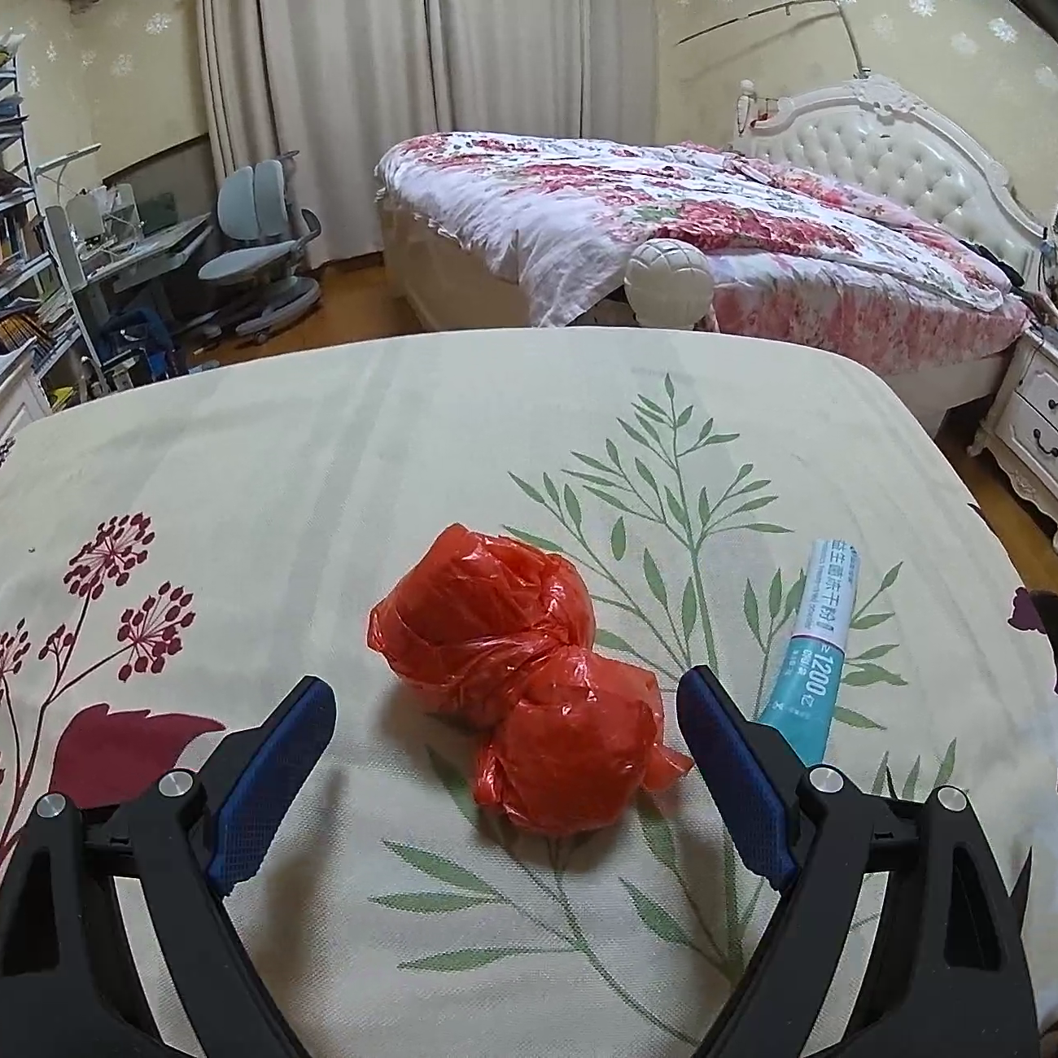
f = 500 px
If the teal-and-white tube were nudged away from the picture's centre line, which way would it travel, right or left? Answer in JSON. Answer: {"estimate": "right"}
If someone wrongly assumed the teal-and-white tube and the white ball were equally far from the camera, would they underestimate or overestimate how big the teal-and-white tube is compared with the white ball? Answer in JSON. Answer: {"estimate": "overestimate"}
If a photographer sorted just the white ball and the teal-and-white tube into near and far layers, would the teal-and-white tube go in the background or the foreground? Answer in JSON. Answer: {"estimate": "the foreground"}
